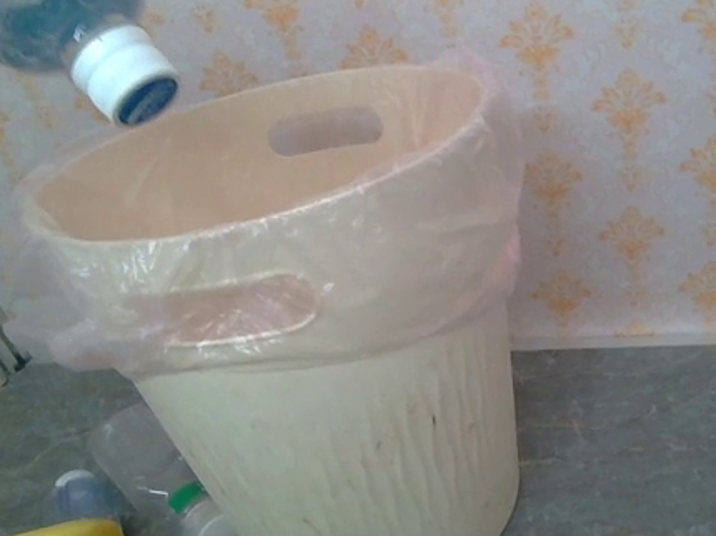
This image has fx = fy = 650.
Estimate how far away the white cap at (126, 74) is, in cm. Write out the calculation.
Physical span: about 2.9 cm
Edge pixels: (94, 104), (156, 48)
Span in the image = sqrt((156 - 94)^2 + (104 - 48)^2) = 84 px
Distance = focal length * physical span / span in the image = 650 * 2.9 / 84 = 22.4 cm
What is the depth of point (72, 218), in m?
0.375
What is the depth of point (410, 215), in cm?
29.0
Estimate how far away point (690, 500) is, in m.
0.470
